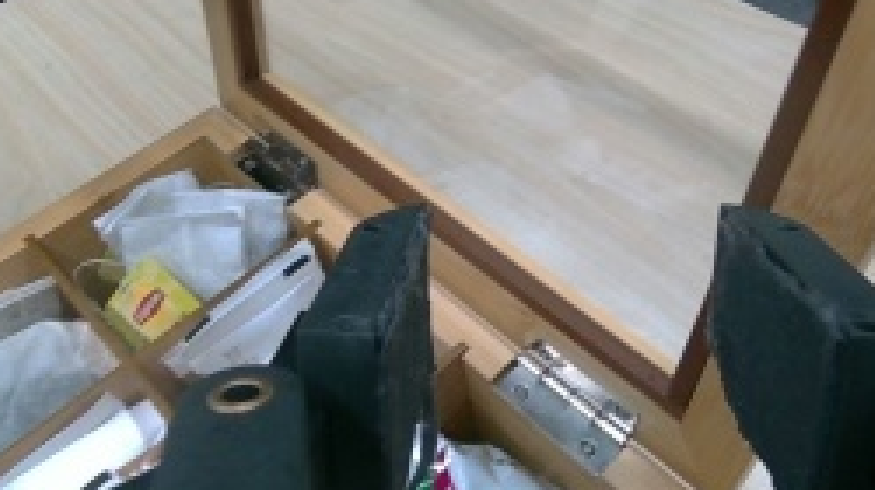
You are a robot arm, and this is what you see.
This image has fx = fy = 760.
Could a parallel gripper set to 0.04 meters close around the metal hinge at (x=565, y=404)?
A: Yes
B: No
A
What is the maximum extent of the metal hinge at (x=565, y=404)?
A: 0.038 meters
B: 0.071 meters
A
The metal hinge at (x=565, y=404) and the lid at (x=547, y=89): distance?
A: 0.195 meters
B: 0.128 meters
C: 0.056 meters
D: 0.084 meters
D
